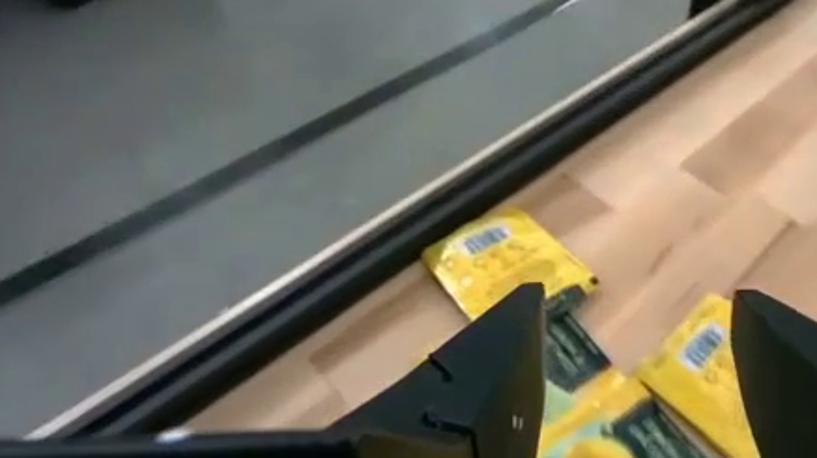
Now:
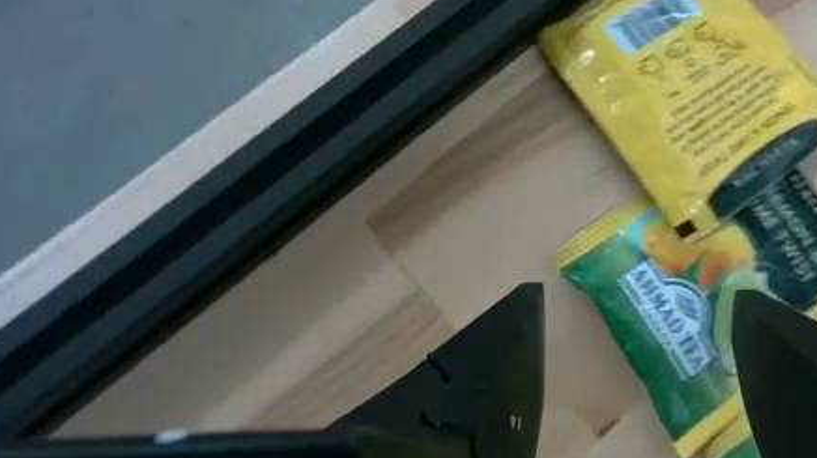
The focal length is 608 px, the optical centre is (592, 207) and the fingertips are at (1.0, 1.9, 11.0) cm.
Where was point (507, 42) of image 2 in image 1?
[401, 254]
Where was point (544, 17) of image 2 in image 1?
[426, 243]
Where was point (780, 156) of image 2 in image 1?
[557, 304]
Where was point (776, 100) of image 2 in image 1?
[554, 276]
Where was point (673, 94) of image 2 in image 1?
[493, 276]
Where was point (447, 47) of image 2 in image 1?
[369, 253]
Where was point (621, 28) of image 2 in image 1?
[465, 245]
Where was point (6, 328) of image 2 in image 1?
[85, 413]
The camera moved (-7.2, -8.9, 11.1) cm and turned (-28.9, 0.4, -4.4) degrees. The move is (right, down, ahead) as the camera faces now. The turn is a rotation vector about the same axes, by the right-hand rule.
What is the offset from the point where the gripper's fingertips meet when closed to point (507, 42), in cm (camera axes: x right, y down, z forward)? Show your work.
In image 1: (401, 254)
Lens distortion: small
Without the rotation = (401, 254) rotated by (28.9, -0.4, 4.4) degrees = (386, -87)
Disparity in y = -87 − 42 = -129 px
Pixels from centre = -87 − 207 = -294 px
Depth = (focal length × move down − pixels from centre × move ahead) / disparity = (608 × (-8.9) − (-294) × 11.1) / (-129) = (-5411.2 − (-3263.4)) / (-129) = -2147.8 / (-129) = 16.6 cm
Right of the camera = (x − centre x) × depth / focal length = (507 − 592) × 16.6 / 608 = -2.3 cm
Down from the camera = (y − centre y) × depth / focal length = (42 − 207) × 16.6 / 608 = -4.5 cm
From the fingertips = (right, down, depth) − fingertips = (-2.3, -4.5, 16.6) − (1.0, 1.9, 11.0) = (-3.3, -6.4, 5.6) cm
Between the fingers? no
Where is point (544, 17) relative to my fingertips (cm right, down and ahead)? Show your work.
In image 1: (426, 243)
Lens distortion: small
Without the rotation = (426, 243) rotated by (28.9, -0.4, 4.4) degrees = (413, -99)
Disparity in x = 413 − 544 = -131 px
Pixels from centre = 413 − 592 = -179 px
Depth = (focal length × move right − pixels from centre × move ahead) / disparity = (608 × (-7.2) − (-179) × 11.1) / (-131) = (-4377.6 − (-1986.9)) / (-131) = -2390.7 / (-131) = 18.2 cm
Right of the camera = (x − centre x) × depth / focal length = (544 − 592) × 18.2 / 608 = -1.4 cm
Down from the camera = (y − centre y) × depth / focal length = (17 − 207) × 18.2 / 608 = -5.7 cm
From the fingertips = (right, down, depth) − fingertips = (-1.4, -5.7, 18.2) − (1.0, 1.9, 11.0) = (-2.4, -7.6, 7.2) cm
Between the fingers? no
